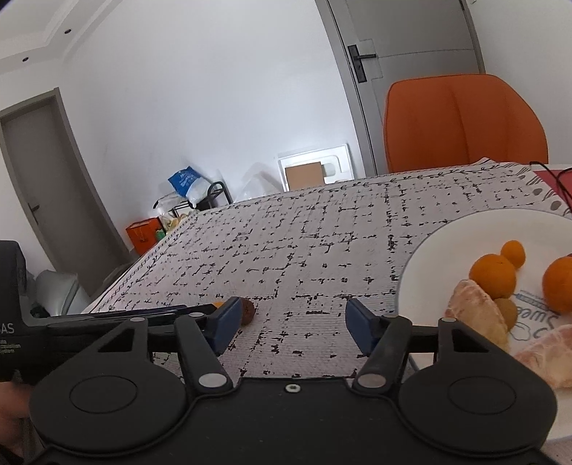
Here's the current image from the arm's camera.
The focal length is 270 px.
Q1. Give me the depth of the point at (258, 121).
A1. 1.63 m

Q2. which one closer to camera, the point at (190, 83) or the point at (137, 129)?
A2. the point at (190, 83)

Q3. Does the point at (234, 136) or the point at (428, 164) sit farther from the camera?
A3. the point at (234, 136)

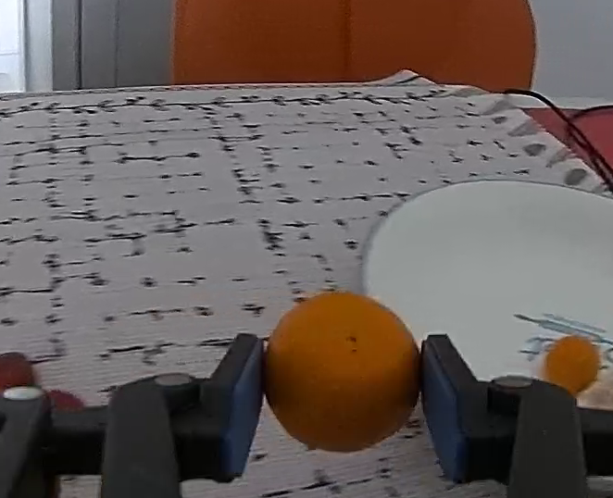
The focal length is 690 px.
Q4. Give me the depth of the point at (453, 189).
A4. 0.34 m

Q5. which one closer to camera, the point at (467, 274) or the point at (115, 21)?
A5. the point at (467, 274)

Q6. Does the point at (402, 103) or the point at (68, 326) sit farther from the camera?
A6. the point at (402, 103)

